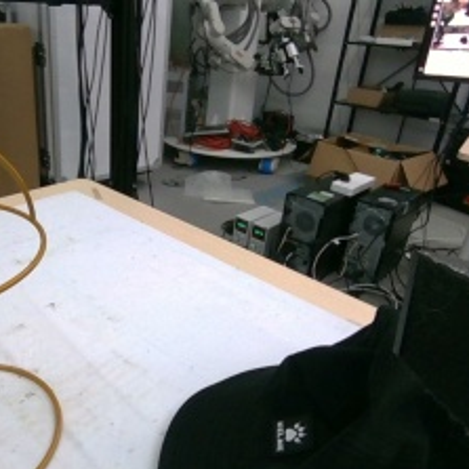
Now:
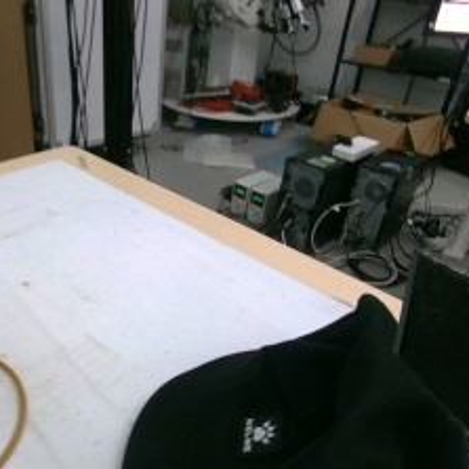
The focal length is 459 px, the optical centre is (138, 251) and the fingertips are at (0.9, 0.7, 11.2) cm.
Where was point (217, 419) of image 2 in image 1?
[249, 423]
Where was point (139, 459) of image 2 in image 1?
[175, 462]
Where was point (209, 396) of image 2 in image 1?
[237, 404]
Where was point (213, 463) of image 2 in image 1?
[248, 462]
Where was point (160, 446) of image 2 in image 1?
[195, 450]
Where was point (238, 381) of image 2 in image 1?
[267, 389]
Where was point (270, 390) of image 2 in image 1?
[299, 395]
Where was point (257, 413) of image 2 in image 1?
[287, 416]
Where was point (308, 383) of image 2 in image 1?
[336, 384]
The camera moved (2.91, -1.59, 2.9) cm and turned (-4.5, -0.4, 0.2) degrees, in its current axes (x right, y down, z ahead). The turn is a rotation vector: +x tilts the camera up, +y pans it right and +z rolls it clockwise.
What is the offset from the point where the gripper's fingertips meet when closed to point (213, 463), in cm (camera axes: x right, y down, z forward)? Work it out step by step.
Match in image 1: (248, 462)
Lens distortion: small
Corrected for the turn = (248, 462) rotated by (4.5, 0.4, -0.2) degrees = (248, 420)
Disparity in y = 420 − 463 = -43 px
Pixels from centre = 420 − 251 = 169 px
Depth = (focal length × move down − pixels from centre × move ahead) / disparity = (459 × (-1.59) − 169 × 2.9) / (-43) = (-729.81 − 490.1) / (-43) = -1219.91 / (-43) = 28.4 cm
Right of the camera = (x − centre x) × depth / focal length = (213 − 138) × 28.4 / 459 = 4.6 cm
Down from the camera = (y − centre y) × depth / focal length = (463 − 251) × 28.4 / 459 = 13.1 cm
Offset = (right, down, depth) − fingertips = (4.6, 13.1, 28.4) − (0.9, 0.7, 11.2) = (3.7, 12.4, 17.2) cm
If I closed now, would that point be between the fingertips? no
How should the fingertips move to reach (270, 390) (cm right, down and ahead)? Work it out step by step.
Match in image 1: (299, 395)
Lens distortion: small
Corrected for the turn = (299, 395) rotated by (4.5, 0.4, -0.2) degrees = (300, 356)
Disparity in y = 356 − 390 = -34 px
Pixels from centre = 356 − 251 = 105 px
Depth = (focal length × move down − pixels from centre × move ahead) / disparity = (459 × (-1.59) − 105 × 2.9) / (-34) = (-729.81 − 304.5) / (-34) = -1034.31 / (-34) = 30.4 cm
Right of the camera = (x − centre x) × depth / focal length = (270 − 138) × 30.4 / 459 = 8.7 cm
Down from the camera = (y − centre y) × depth / focal length = (390 − 251) × 30.4 / 459 = 9.2 cm
Offset = (right, down, depth) − fingertips = (8.7, 9.2, 30.4) − (0.9, 0.7, 11.2) = (7.8, 8.5, 19.2) cm
If I closed now, would that point be between the fingertips? no
